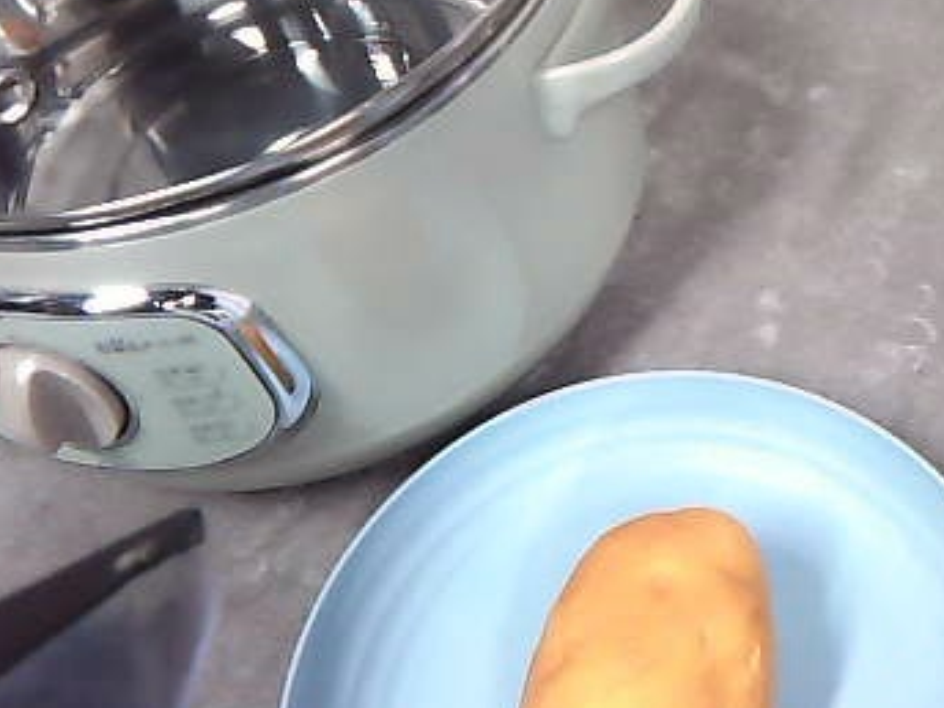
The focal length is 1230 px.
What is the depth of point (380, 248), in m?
0.327
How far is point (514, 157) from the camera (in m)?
0.344
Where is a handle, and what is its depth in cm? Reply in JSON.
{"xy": [577, 86], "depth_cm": 33.7}
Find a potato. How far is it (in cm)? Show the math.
Pixel: (649, 690)
Edge pixels: (525, 695), (772, 695)
Size in pixels = 772 - 525 = 247 px
Real size ~ 6.0 cm
Distance from the camera = focal length * real size / size in pixels = 1230 * 6.0 / 247 = 29.9 cm
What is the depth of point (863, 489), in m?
0.368
